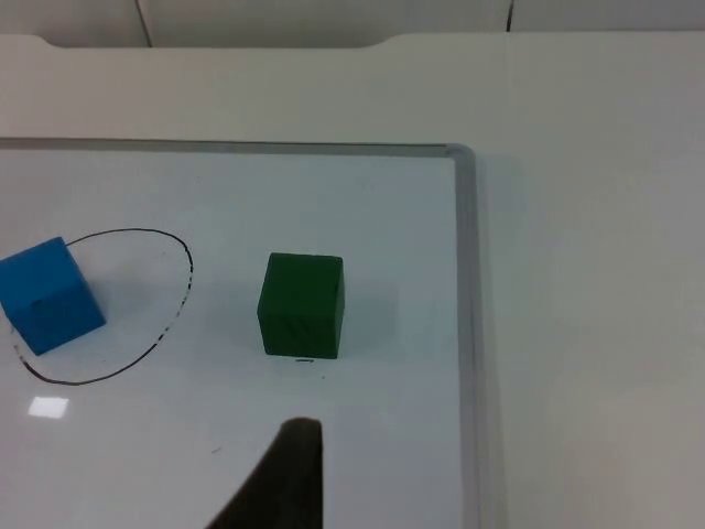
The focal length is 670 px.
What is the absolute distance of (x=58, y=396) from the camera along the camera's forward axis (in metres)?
0.44

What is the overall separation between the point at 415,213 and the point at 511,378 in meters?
0.16

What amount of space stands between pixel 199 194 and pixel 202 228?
4.1cm

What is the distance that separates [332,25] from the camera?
72.6 cm

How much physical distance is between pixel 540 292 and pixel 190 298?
0.25 m

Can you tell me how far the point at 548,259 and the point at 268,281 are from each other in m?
0.21

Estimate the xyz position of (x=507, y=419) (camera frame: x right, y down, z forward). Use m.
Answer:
(0.096, 0.084, 0.414)

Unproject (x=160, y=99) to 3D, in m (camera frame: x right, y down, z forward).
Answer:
(-0.185, -0.178, 0.656)

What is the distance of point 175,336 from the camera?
0.47m

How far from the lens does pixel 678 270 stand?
0.48m

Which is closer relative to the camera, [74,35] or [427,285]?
[427,285]

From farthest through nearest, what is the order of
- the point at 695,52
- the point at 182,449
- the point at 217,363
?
1. the point at 695,52
2. the point at 217,363
3. the point at 182,449

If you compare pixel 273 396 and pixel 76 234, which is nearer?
pixel 273 396

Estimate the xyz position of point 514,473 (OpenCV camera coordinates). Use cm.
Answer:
(9.5, 11.0, 39.1)

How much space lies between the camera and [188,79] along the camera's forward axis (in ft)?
2.22

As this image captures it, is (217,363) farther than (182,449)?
Yes

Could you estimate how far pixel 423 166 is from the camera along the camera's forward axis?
0.57 m

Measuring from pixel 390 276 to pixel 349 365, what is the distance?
83 millimetres

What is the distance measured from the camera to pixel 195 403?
0.43 metres

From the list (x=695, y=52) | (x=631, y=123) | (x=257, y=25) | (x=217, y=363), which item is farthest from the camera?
(x=257, y=25)

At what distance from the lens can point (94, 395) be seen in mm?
438

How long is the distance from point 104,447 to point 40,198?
9.97 inches

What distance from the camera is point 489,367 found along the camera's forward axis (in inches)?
17.26
